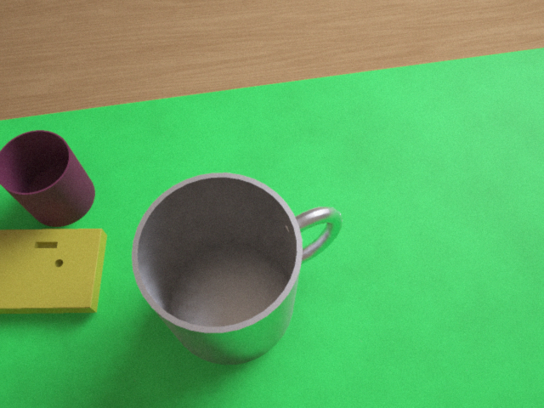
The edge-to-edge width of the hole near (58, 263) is 0.6 centimeters.
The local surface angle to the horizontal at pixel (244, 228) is 90 deg.
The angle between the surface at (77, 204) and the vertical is 0 deg.
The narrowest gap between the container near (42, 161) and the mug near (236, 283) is 8.8 centimeters.
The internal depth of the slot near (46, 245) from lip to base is 0.5 centimeters.
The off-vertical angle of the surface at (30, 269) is 90 deg.
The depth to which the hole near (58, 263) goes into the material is 0.8 centimeters.
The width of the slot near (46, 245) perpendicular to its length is 0.5 centimeters.
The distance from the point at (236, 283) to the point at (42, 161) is 17.8 centimeters.
